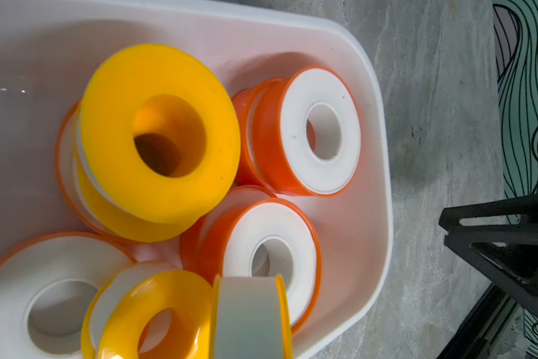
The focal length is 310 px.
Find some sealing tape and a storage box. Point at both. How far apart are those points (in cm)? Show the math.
Sealing tape: pixel (157, 198), depth ~ 11.0 cm
Storage box: pixel (101, 6), depth ~ 10.8 cm
Offset across the image ~ 6.7 cm
Depth offset = 11.0 - 10.8 = 0.2 cm
Straight-line distance = sqrt(offset across the image**2 + depth offset**2) = sqrt(6.7**2 + 0.2**2) = 6.7 cm
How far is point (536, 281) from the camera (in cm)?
21.1
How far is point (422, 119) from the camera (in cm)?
34.7
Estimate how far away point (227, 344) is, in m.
0.08
